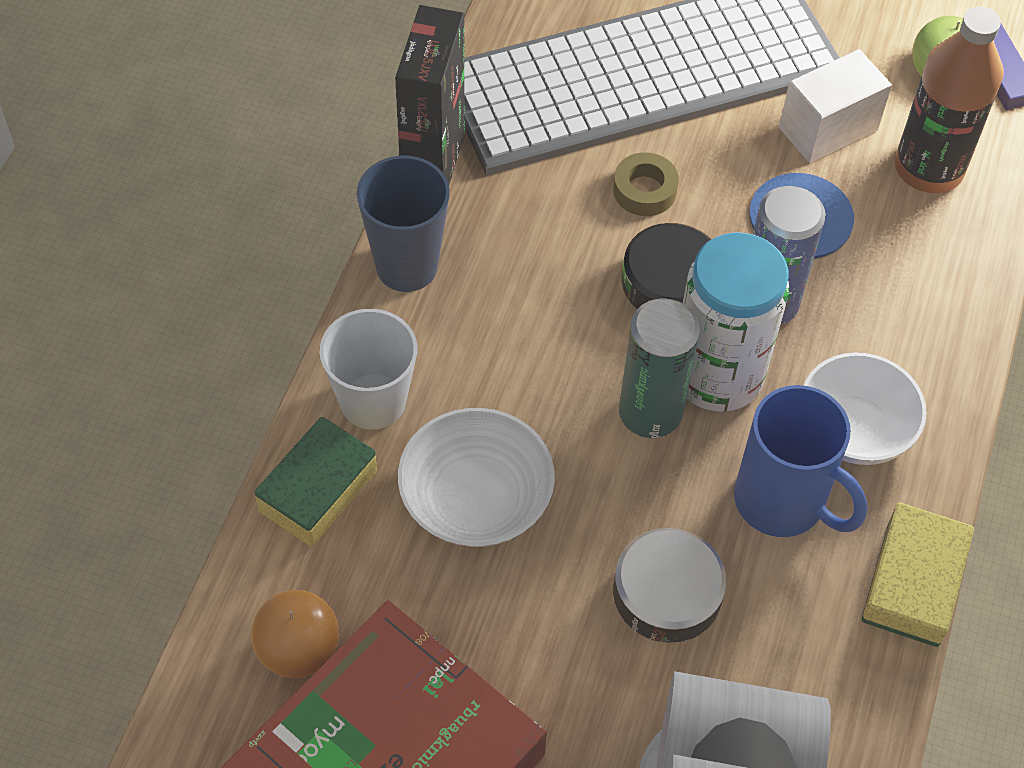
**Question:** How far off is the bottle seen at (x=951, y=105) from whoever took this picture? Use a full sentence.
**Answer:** The z-distance from the camera to the bottle seen at (x=951, y=105) is 1.49 meters.

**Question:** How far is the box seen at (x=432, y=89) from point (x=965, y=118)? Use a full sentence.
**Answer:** Measured point to point, the box seen at (x=432, y=89) and point (x=965, y=118) are 0.45 meters apart.

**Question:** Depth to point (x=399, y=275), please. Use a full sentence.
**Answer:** The camera sees point (x=399, y=275) at a depth of 1.49 meters.

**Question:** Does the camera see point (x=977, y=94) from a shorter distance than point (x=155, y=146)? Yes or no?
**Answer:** yes

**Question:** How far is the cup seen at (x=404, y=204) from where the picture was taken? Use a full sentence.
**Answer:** The distance from the camera to the cup seen at (x=404, y=204) comes out to 1.50 meters.

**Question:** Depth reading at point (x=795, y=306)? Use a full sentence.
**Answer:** From the lens, point (x=795, y=306) is about 1.49 meters away.

